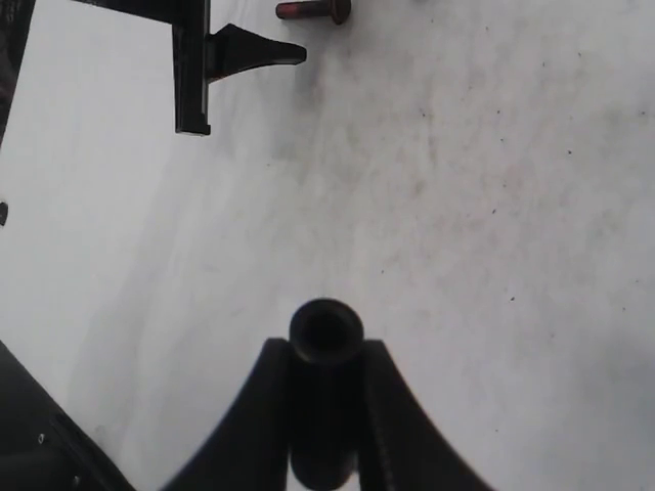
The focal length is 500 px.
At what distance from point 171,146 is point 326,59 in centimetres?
16.2

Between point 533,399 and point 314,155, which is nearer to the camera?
point 533,399

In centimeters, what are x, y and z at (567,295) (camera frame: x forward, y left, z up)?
(23.7, -10.9, -3.3)

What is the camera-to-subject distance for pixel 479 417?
260 mm

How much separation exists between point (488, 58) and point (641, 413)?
7.32 inches

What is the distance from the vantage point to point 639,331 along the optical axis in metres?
0.22

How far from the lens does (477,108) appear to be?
27.6 cm

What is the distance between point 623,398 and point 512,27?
189 mm

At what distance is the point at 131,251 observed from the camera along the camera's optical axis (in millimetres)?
437

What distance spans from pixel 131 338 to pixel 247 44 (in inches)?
10.49

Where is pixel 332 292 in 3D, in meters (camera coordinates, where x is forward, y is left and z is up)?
(0.321, 0.000, -0.043)

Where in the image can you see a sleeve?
(325, 328)

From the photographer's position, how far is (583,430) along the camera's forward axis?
0.23 metres

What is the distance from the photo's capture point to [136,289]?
430 millimetres

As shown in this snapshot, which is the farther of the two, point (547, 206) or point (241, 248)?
point (241, 248)

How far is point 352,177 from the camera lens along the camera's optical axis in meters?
0.32

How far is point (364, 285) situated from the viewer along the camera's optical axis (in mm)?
307
